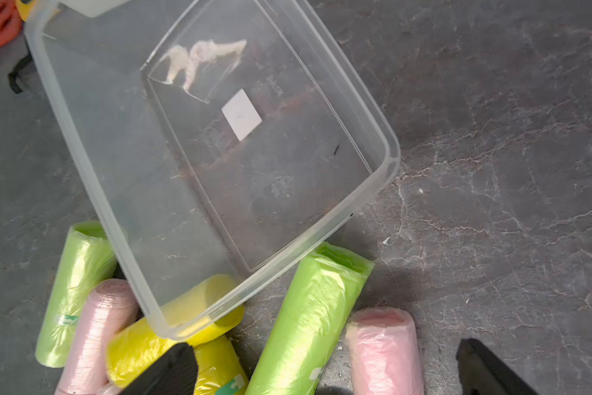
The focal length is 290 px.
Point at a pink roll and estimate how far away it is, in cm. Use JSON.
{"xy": [382, 337], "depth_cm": 19.4}
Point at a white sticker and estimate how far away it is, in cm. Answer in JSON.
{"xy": [243, 117], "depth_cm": 28.8}
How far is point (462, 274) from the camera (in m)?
0.222
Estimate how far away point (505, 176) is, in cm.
21.7
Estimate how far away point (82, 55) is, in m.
0.373
